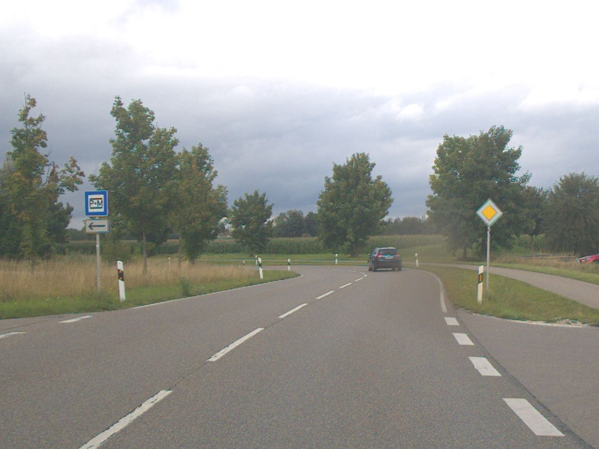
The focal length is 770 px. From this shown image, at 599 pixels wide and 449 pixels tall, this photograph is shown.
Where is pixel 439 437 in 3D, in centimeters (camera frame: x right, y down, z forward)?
(113, 164, 614)

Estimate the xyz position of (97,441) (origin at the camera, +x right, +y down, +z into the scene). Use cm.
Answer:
(-151, 154, 583)

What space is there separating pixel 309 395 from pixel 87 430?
2.34 m

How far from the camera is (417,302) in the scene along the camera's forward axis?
2008 centimetres

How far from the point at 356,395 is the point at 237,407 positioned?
126 centimetres

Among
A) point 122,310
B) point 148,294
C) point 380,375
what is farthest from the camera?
point 148,294

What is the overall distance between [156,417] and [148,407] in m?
0.41

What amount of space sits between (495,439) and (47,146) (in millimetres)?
24432

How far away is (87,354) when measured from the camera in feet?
33.7

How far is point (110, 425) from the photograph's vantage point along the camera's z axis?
6.37 m

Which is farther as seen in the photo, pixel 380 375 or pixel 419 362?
pixel 419 362

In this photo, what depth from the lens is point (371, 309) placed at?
1795 centimetres

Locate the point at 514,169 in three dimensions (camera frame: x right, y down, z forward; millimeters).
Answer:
(18575, -4517, 66112)

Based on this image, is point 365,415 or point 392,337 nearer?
point 365,415

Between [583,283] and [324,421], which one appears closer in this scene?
[324,421]

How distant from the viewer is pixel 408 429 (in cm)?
635

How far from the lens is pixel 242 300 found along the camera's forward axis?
20.4 metres

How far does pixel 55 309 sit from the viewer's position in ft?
56.2

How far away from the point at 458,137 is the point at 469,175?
4982mm

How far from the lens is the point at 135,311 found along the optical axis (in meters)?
16.8

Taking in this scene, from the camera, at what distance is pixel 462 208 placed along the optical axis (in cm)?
6483

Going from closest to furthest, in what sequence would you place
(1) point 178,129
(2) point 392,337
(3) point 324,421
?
1. (3) point 324,421
2. (2) point 392,337
3. (1) point 178,129

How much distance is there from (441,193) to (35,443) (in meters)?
65.2
